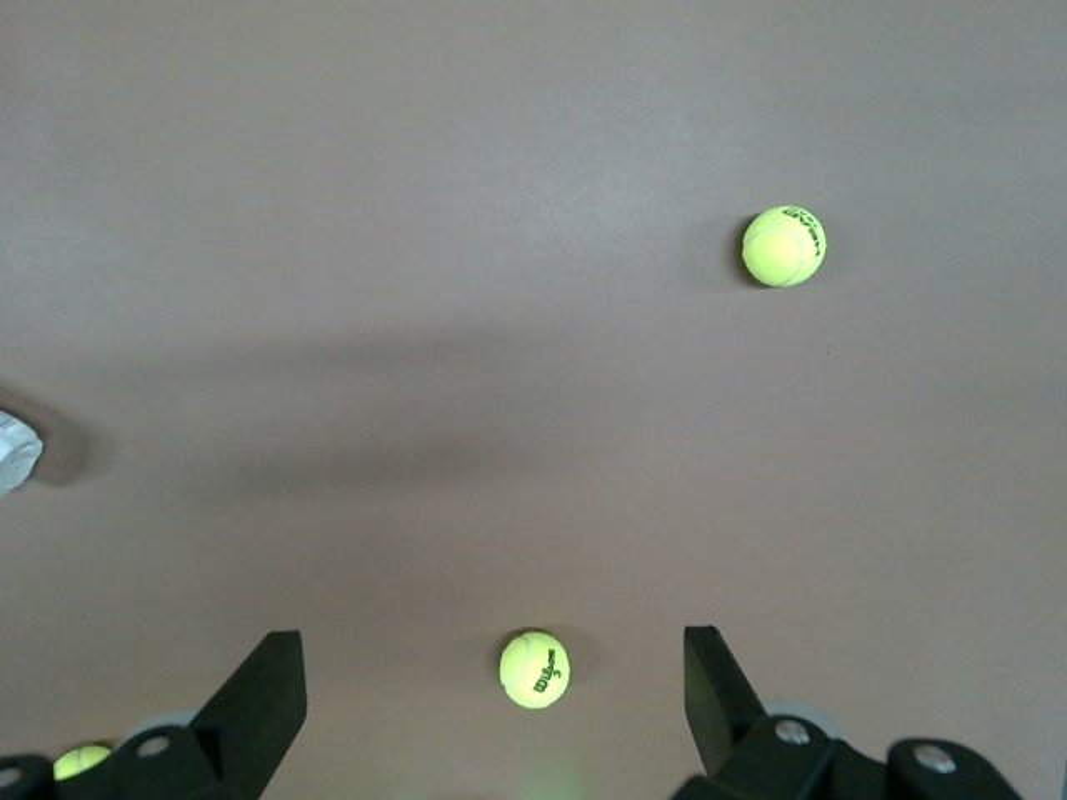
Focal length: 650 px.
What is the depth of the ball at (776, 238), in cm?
54.2
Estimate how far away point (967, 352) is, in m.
0.608
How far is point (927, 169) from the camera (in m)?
0.568
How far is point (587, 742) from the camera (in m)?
0.688
